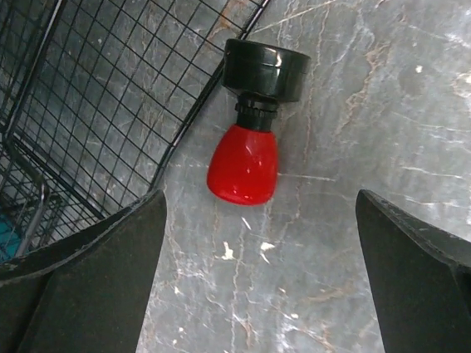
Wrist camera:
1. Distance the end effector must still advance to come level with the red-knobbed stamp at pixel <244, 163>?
2.6 centimeters
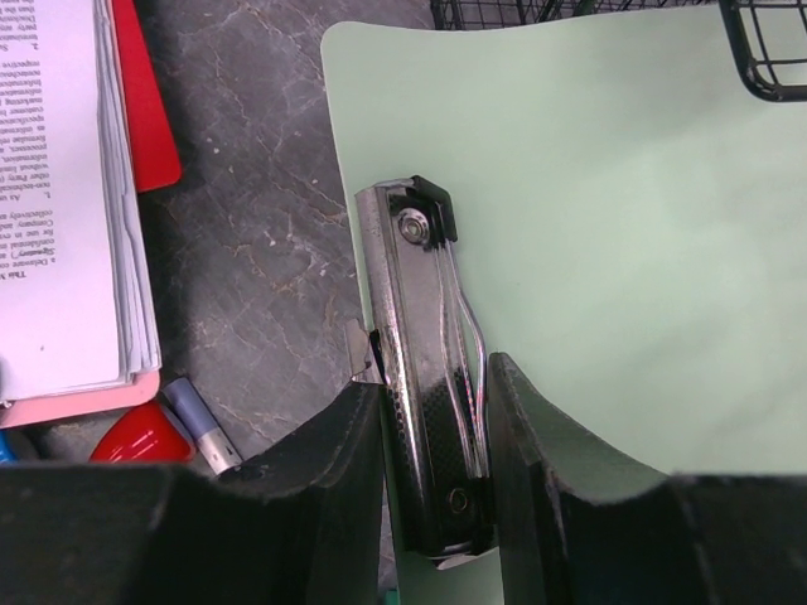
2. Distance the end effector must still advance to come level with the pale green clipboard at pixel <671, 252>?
3.6 centimeters
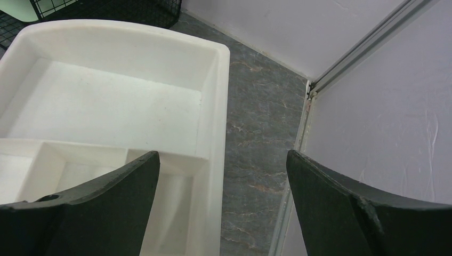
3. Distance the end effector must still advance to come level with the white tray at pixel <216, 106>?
4.0 centimeters
